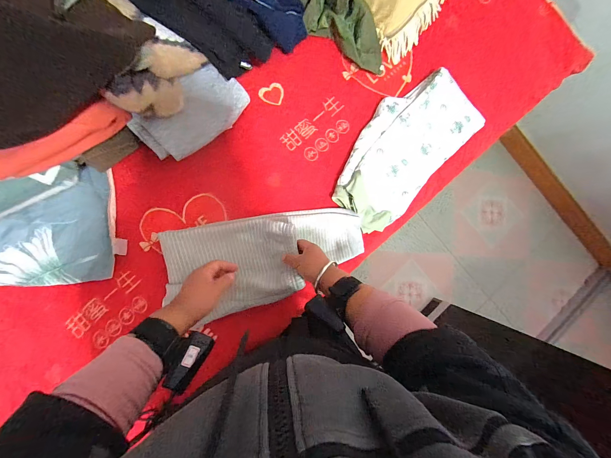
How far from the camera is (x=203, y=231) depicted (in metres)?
0.52

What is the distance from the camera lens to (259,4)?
1.714 ft

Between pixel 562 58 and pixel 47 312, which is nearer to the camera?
pixel 47 312

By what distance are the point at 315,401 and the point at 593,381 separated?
0.97 metres

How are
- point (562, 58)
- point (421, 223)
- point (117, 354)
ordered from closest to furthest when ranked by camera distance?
point (117, 354) → point (562, 58) → point (421, 223)

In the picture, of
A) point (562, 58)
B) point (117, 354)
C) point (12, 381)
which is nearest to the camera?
point (117, 354)

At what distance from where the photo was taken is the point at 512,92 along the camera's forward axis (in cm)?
65.6

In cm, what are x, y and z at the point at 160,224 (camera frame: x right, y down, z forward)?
(-31.0, -0.9, 56.4)

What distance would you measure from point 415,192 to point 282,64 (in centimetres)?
42.7

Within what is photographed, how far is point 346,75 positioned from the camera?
0.62m

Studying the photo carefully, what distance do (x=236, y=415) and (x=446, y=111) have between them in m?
0.69

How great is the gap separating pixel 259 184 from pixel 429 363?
465 millimetres

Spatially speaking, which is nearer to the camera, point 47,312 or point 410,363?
point 410,363

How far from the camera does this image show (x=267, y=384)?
211 millimetres

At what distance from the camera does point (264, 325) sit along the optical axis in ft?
1.88

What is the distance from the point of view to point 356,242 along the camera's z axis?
1.922 ft

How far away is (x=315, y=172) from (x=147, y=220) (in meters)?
0.38

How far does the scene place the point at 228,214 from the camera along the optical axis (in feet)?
1.94

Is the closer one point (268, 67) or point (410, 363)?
point (410, 363)

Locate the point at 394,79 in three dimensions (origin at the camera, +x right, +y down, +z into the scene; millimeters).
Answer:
(214, -359, 631)

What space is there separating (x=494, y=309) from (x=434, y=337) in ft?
4.49

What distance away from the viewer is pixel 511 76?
2.137ft

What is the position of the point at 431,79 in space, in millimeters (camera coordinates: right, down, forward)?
(291, -345, 605)
